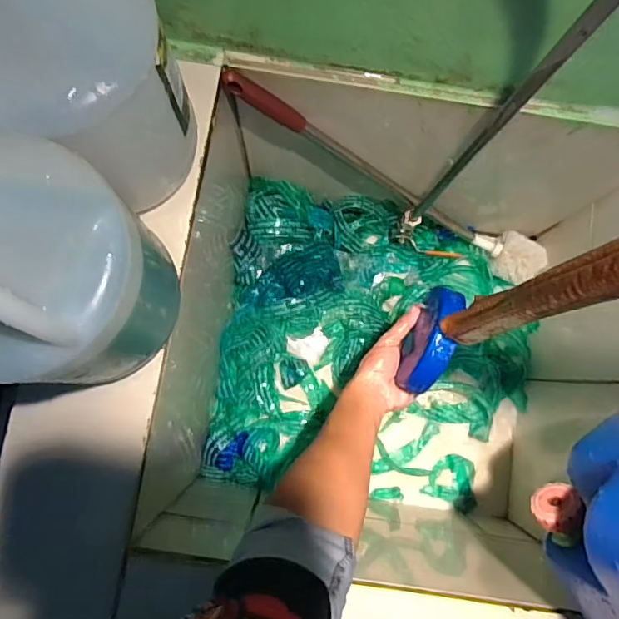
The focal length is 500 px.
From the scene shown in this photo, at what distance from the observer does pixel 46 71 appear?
288 millimetres

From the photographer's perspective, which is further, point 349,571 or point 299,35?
point 299,35

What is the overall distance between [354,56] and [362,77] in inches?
1.09

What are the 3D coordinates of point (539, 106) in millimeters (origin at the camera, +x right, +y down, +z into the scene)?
(236, -208, 515)

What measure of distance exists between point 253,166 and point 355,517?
0.54 meters

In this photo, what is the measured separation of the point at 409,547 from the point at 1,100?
30.83 inches

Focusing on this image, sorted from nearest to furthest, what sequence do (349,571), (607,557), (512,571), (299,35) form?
(607,557) → (349,571) → (299,35) → (512,571)

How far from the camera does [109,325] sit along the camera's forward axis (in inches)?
11.93

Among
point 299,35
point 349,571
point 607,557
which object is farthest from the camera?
point 299,35

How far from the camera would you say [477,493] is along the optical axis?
79.5 centimetres

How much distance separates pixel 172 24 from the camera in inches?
18.87

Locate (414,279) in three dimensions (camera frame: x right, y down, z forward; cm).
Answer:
(17.6, -5.1, 83.7)

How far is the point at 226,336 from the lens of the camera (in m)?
0.78

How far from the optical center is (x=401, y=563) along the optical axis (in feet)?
2.59

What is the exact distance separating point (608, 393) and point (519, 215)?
0.31 m

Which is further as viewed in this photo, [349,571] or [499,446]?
[499,446]

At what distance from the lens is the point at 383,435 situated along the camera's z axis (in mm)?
810

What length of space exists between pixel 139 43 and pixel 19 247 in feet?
0.49

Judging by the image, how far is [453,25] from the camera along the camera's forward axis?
429 mm

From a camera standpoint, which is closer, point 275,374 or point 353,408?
point 353,408

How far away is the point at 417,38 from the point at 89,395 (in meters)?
0.45

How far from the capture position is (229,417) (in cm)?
76.5

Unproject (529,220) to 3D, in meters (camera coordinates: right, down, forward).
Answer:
(0.361, -0.146, 0.824)
